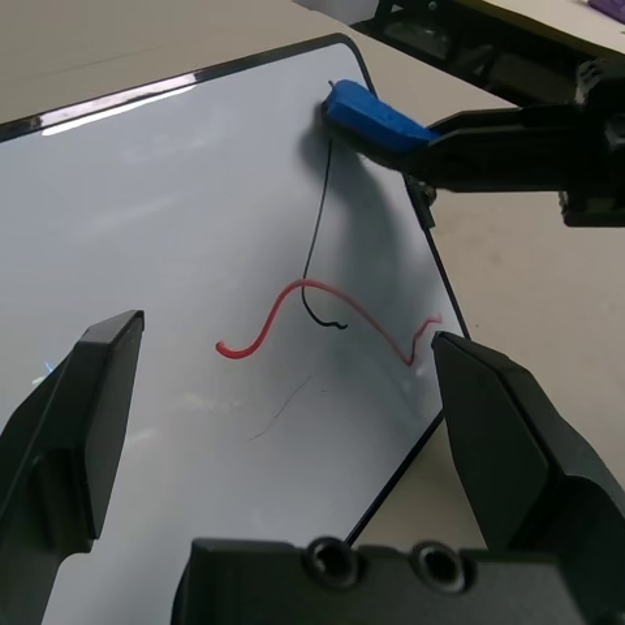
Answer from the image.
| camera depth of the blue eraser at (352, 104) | 22.6 centimeters |
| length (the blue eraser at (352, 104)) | 4.8 centimeters |
